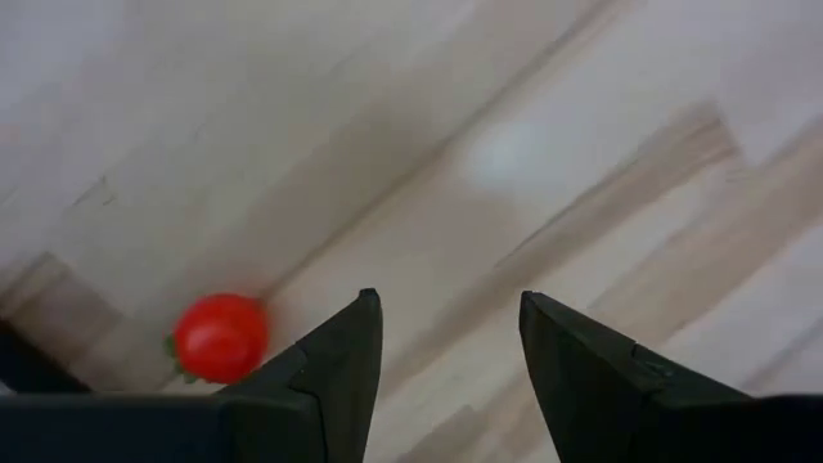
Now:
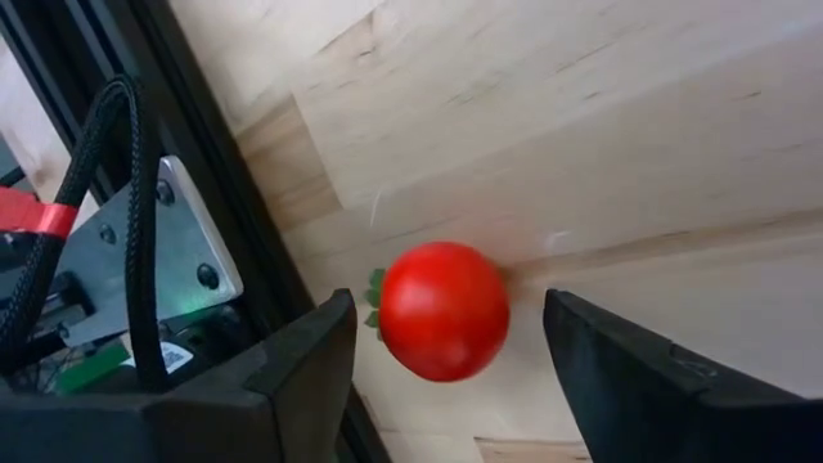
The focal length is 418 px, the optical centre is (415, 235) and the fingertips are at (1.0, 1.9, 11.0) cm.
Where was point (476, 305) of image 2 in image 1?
[244, 324]
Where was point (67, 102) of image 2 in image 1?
out of view
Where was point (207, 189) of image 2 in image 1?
out of view
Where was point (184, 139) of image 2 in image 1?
out of view
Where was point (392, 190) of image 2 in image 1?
[165, 283]
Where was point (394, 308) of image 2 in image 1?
[189, 349]
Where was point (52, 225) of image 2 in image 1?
out of view
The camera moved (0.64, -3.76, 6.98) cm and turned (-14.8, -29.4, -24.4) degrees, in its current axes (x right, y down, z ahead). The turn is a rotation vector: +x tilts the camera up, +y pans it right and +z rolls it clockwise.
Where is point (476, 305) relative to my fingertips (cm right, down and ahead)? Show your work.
In image 1: (244, 324)
Lens distortion: small
Without the rotation = (244, 324) rotated by (14.8, 29.4, 24.4) degrees = (466, 185)
Disparity in y = 185 − 305 = -120 px
Pixels from centre = 185 − 235 = -50 px
Depth = (focal length × move down − pixels from centre × move ahead) / disparity = (418 × (-3.76) − (-50) × 6.98) / (-120) = (-1571.68 − (-349)) / (-120) = -1222.68 / (-120) = 10.2 cm
Right of the camera = (x − centre x) × depth / focal length = (476 − 415) × 10.2 / 418 = 1.5 cm
Down from the camera = (y − centre y) × depth / focal length = (305 − 235) × 10.2 / 418 = 1.7 cm
Offset = (right, down, depth) − fingertips = (1.5, 1.7, 10.2) − (1.0, 1.9, 11.0) = (0.5, -0.2, -0.8) cm
If I closed now, would that point be between the fingertips? yes
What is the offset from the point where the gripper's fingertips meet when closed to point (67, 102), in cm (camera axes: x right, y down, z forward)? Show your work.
In image 1: out of view, so can't triangulate
Depth ≈ 14.6 cm
Right of the camera ≈ -12.3 cm
Down from the camera ≈ -4.7 cm
Offset = (right, down, depth) − fingertips = (-12.3, -4.7, 14.6) − (1.0, 1.9, 11.0) = (-13.3, -6.6, 3.6) cm
If I closed now, would that point be between the fingertips? no
